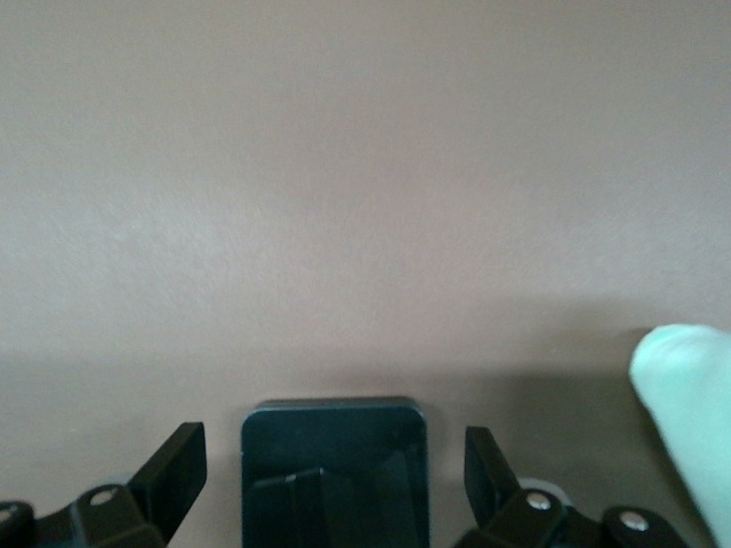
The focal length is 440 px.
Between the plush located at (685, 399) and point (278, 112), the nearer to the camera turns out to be the plush located at (685, 399).
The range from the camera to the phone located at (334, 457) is 0.179 meters.
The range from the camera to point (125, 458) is 0.182 meters.
